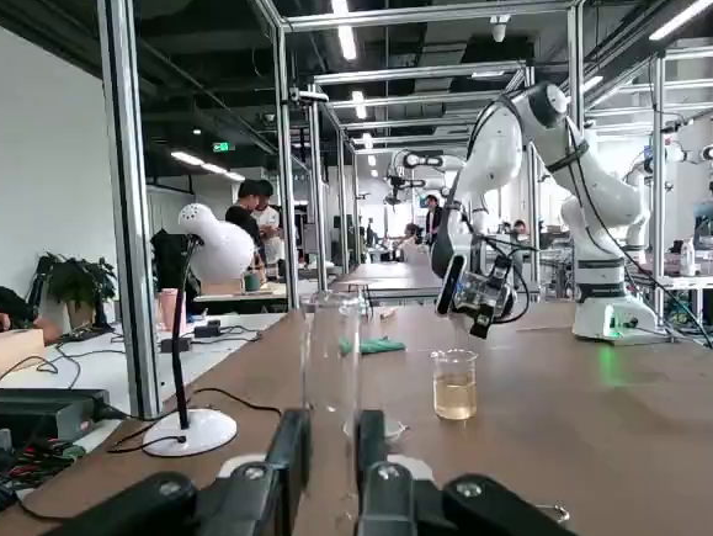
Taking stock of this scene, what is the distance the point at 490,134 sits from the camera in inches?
42.45

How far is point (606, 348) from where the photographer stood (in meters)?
1.142

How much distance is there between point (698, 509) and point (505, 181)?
75.3 centimetres

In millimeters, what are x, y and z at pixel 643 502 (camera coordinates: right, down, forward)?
(306, 250, 496)

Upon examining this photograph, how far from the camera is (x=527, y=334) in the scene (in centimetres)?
132.6

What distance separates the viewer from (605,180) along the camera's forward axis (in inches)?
45.63

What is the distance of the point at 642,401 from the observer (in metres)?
0.784

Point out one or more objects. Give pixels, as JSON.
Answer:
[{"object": "beaker", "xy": [453, 383]}, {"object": "clear glass test tube", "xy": [330, 361]}]

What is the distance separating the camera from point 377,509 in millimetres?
94

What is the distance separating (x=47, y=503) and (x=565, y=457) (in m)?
0.641

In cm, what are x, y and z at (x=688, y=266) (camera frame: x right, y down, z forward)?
(176.4, -0.7, 249.9)

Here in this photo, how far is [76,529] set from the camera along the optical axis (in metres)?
0.089

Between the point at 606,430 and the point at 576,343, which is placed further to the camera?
the point at 576,343

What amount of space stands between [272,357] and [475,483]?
3.784 ft

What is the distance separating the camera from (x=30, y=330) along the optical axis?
1313 millimetres

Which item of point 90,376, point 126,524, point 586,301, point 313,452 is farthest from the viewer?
point 586,301

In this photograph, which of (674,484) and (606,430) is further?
(606,430)

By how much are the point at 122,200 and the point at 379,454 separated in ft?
2.568
